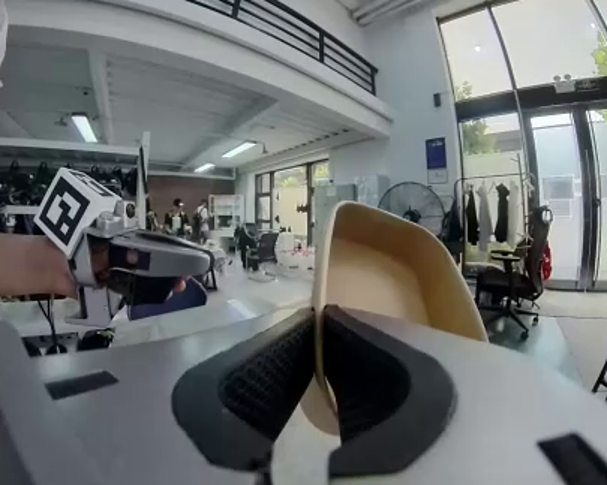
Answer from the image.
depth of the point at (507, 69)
It's 1.80 m away.

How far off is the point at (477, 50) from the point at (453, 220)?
My estimate is 2.62 m.

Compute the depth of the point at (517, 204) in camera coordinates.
1.95 m from the camera.

